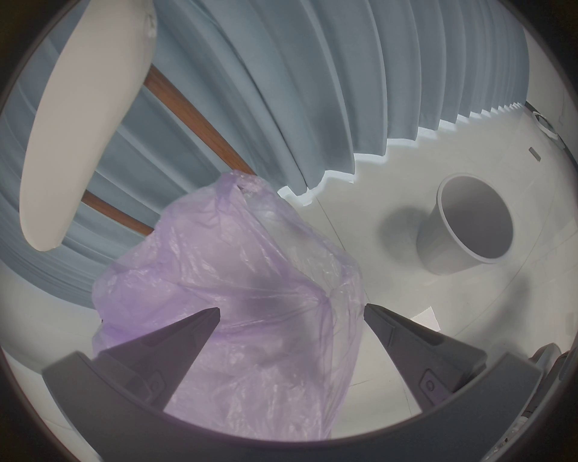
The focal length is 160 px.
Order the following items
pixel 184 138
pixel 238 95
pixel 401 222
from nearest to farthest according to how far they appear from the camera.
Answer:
pixel 238 95 < pixel 184 138 < pixel 401 222

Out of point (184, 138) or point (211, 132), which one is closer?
point (211, 132)

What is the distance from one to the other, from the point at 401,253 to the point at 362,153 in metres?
0.497

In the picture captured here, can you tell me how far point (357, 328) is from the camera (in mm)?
397

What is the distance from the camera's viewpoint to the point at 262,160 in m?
0.579

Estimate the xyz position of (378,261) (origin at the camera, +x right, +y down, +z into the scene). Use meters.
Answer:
(0.298, 0.100, 0.470)

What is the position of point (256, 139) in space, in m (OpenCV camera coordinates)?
(-0.111, -0.321, 0.489)

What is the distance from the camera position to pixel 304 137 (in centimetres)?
48.8

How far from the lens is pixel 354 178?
25.37 inches

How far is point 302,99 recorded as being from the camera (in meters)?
0.415

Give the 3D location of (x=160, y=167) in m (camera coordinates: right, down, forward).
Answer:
(-0.431, -0.216, 0.410)

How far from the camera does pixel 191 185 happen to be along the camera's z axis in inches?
20.16

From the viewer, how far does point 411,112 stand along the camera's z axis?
0.448 meters

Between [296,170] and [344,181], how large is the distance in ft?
0.788

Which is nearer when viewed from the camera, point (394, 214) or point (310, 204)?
point (394, 214)

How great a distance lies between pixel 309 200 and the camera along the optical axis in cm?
69.0

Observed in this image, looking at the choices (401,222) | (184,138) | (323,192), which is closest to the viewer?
(184,138)

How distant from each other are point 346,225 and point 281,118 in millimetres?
429

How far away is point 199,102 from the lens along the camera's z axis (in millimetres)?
311

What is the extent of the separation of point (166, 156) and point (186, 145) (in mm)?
77

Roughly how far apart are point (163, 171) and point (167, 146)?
0.088 meters

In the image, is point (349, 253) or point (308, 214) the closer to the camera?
point (349, 253)

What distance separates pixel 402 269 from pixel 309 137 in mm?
558
